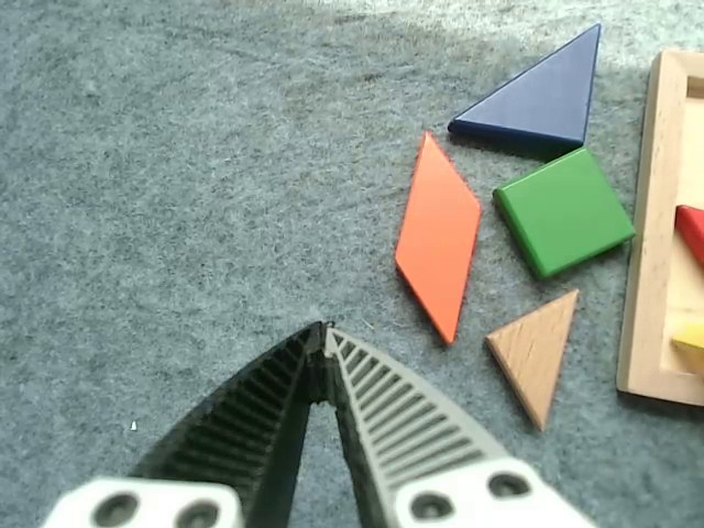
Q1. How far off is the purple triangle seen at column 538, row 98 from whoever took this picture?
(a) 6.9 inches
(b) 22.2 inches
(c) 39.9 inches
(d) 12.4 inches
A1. a

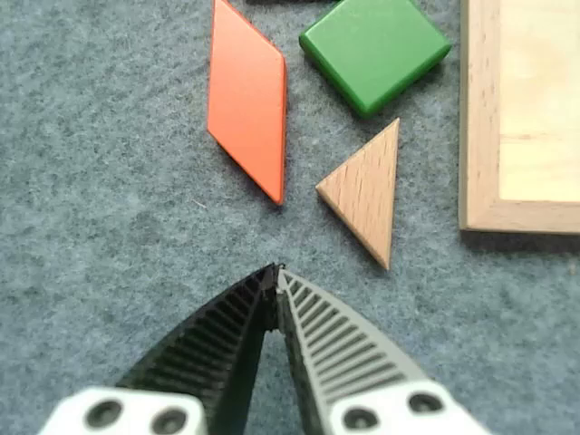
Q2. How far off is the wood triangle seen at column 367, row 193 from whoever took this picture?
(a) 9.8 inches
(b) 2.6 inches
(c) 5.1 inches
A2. c

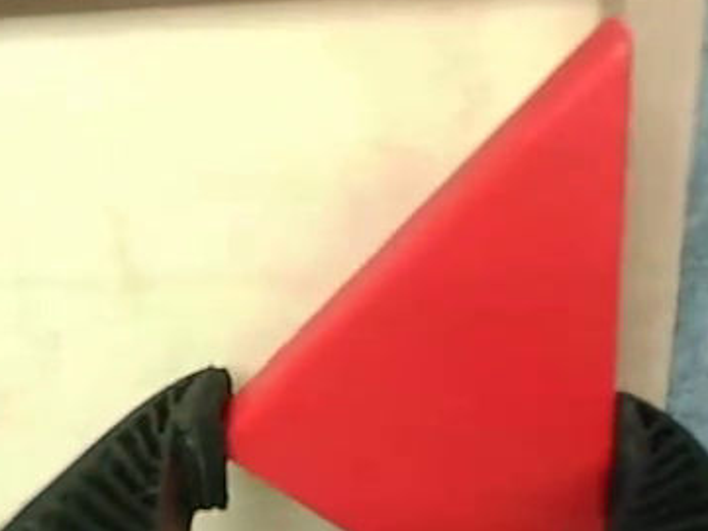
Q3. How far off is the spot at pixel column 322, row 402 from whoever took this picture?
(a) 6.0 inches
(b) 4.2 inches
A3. b

